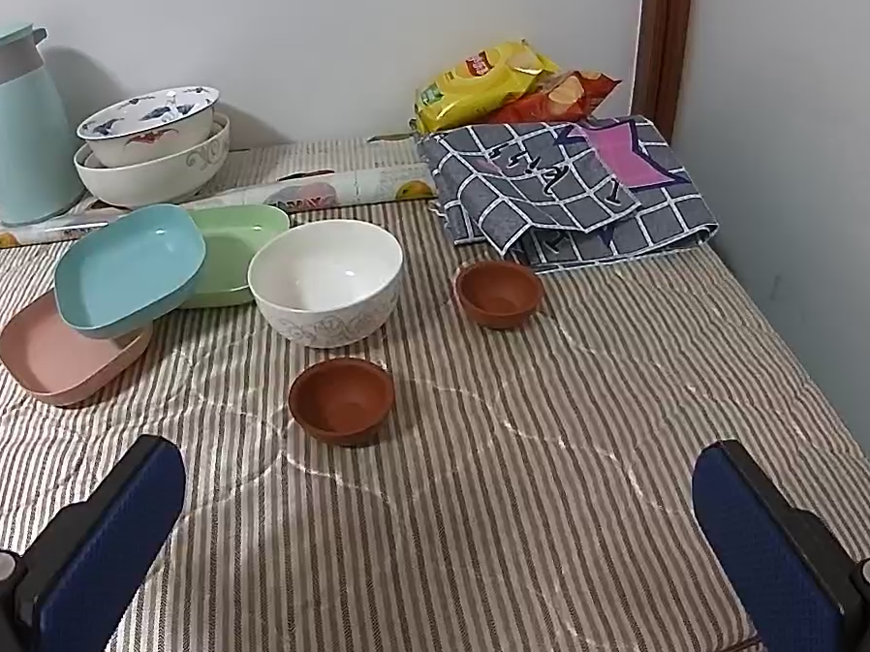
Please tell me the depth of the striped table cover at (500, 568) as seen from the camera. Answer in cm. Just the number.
31.9
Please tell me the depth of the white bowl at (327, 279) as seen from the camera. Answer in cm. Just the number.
50.5
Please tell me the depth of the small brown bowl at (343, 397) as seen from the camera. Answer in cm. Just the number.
41.3
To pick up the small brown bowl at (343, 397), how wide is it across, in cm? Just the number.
6.8
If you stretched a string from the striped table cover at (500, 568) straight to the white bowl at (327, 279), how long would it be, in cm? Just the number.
28.2
